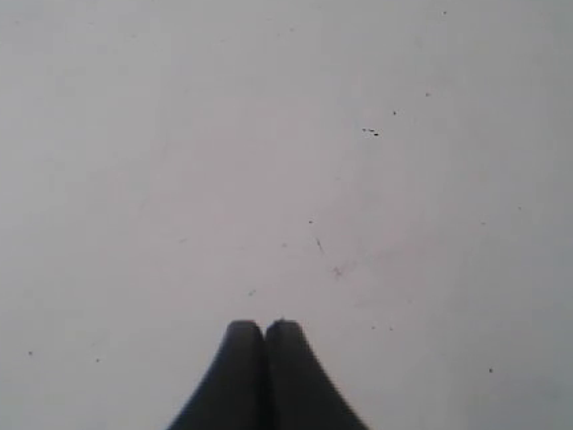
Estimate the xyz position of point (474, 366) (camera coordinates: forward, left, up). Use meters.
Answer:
(0.243, -0.067, -0.055)

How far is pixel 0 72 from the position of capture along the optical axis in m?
0.419

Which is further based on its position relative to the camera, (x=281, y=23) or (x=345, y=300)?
(x=281, y=23)

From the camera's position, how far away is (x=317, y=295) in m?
0.272

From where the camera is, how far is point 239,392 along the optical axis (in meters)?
0.090

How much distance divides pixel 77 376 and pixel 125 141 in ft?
0.449

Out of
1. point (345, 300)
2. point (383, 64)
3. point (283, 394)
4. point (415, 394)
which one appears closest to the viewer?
point (283, 394)

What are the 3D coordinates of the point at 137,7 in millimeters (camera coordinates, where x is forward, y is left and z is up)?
(439, 102, 142)

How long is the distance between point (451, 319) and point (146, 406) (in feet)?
0.401

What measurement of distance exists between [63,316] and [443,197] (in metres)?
0.177

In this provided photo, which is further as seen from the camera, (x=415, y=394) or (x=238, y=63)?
(x=238, y=63)

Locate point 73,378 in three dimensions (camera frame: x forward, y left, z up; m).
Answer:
(0.267, 0.087, -0.067)

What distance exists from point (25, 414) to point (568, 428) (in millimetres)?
200

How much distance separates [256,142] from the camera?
334 mm

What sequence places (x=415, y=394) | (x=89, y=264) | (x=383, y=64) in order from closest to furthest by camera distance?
(x=415, y=394), (x=89, y=264), (x=383, y=64)

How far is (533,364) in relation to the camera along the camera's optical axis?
240 millimetres

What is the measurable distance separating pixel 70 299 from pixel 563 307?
20.4cm

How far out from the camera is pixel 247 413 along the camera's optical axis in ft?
0.280

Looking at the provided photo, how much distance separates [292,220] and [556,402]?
0.417 feet

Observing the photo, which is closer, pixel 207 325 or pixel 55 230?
pixel 207 325

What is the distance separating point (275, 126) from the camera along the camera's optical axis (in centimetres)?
34.0

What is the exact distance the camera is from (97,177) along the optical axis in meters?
0.339

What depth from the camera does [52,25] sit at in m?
0.444
